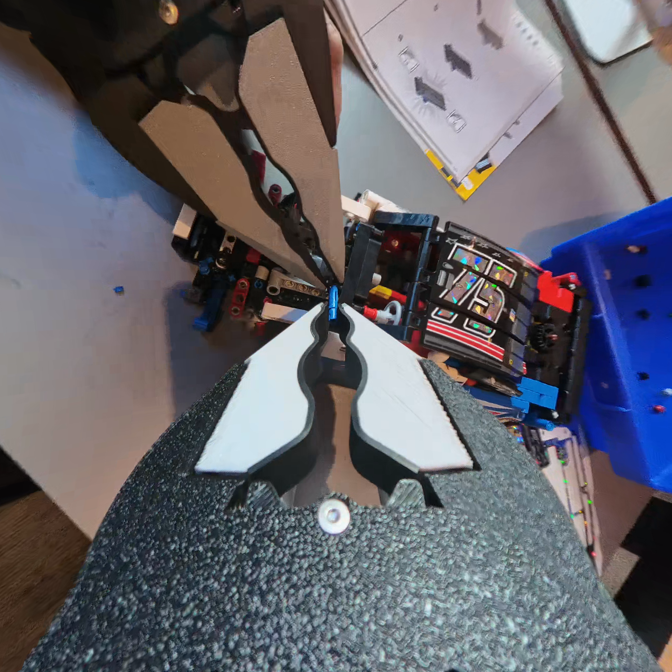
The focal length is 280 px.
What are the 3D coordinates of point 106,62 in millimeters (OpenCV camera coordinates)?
(-76, -90, 93)

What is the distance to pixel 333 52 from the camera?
12.5cm

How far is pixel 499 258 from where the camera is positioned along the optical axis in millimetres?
167

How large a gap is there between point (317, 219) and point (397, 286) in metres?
0.081

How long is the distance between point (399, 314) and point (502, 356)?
6.7 centimetres

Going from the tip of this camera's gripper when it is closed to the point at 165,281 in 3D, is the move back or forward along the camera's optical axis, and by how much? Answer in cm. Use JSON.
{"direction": "forward", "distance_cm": 2.7}

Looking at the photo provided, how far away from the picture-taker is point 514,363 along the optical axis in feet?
0.564

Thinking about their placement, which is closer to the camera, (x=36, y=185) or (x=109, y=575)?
(x=109, y=575)

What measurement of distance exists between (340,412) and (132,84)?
195mm

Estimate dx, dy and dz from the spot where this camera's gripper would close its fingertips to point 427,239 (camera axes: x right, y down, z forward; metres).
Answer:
(0.051, -0.039, 0.003)

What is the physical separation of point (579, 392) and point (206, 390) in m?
0.268

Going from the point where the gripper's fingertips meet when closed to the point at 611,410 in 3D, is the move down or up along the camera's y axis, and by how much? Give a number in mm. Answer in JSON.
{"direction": "down", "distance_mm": 75}

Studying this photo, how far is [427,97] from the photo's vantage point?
0.243 meters

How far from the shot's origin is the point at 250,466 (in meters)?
0.064

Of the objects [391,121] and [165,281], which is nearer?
[165,281]

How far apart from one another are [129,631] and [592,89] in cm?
51.3

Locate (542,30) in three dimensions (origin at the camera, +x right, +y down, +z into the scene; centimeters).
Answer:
(21.3, -31.5, 29.1)

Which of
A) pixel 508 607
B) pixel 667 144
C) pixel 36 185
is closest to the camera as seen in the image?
pixel 508 607

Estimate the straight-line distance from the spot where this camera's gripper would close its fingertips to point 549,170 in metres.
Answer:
0.291

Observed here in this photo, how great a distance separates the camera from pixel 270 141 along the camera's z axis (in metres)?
0.112

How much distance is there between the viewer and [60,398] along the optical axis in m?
0.161

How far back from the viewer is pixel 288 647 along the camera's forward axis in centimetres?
3.8

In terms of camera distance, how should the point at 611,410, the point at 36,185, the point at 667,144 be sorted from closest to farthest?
the point at 36,185 < the point at 611,410 < the point at 667,144

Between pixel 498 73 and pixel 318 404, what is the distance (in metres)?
0.348

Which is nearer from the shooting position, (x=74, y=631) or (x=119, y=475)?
(x=74, y=631)

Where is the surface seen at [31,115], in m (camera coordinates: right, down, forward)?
(-0.177, -0.129, 0.164)

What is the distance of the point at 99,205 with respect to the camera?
17.1cm
